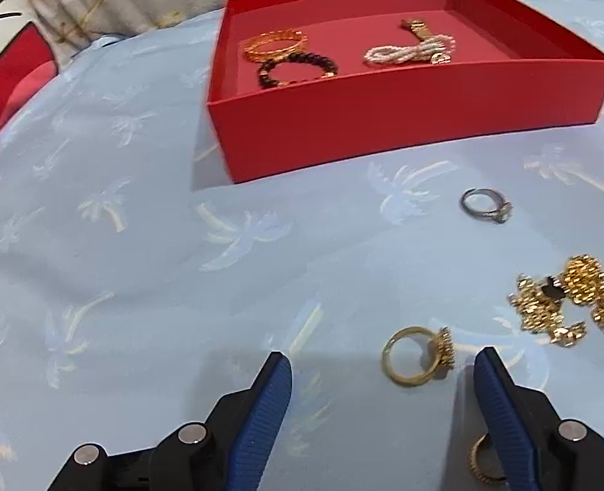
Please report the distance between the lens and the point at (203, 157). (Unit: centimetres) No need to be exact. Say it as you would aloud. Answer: Twenty-two centimetres.
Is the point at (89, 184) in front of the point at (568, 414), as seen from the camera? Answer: No.
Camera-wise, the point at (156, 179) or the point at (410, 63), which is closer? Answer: The point at (156, 179).
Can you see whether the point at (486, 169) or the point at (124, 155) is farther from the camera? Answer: The point at (124, 155).
